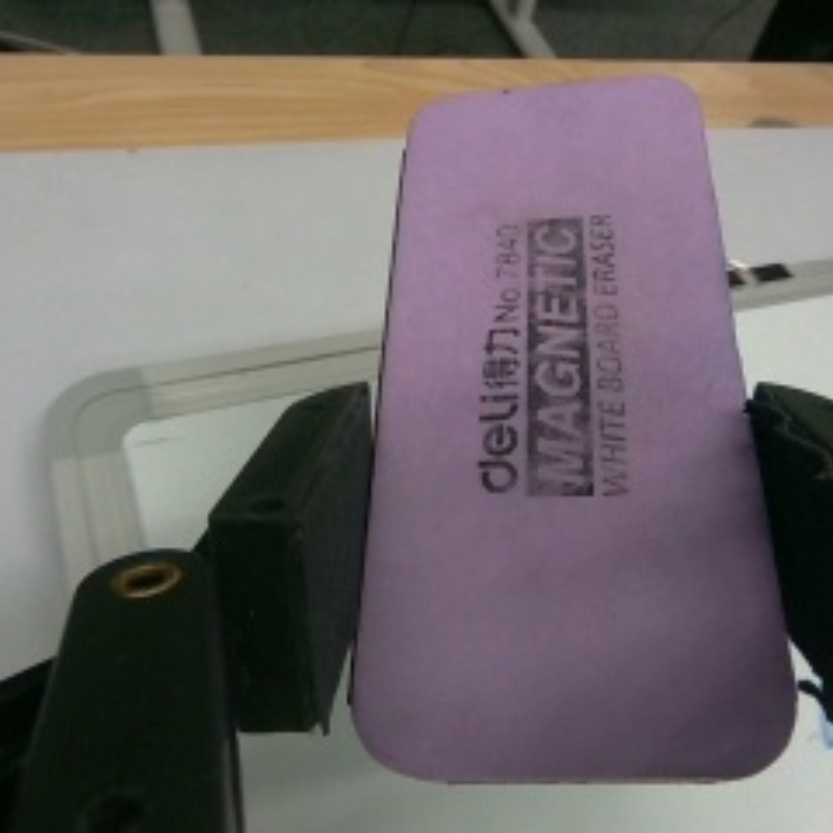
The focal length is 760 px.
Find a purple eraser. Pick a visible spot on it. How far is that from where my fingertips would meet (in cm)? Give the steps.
Where the fingertips would meet: pixel (553, 467), depth ≈ 11.4 cm
Purple eraser: pixel (574, 654), depth ≈ 8.4 cm
Ahead = object depth − fingertip depth = 8.4 − 11.4 = -3.0 cm
Right of the fingertips ≈ 0.0 cm
Down from the fingertips ≈ 1.9 cm
Total distance = √(ahead² + right² + down²) = √((-3.0)² + 0.0² + 1.9²) = 3.6 cm
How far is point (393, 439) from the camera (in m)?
0.100
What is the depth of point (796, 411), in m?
0.091
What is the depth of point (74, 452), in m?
0.182
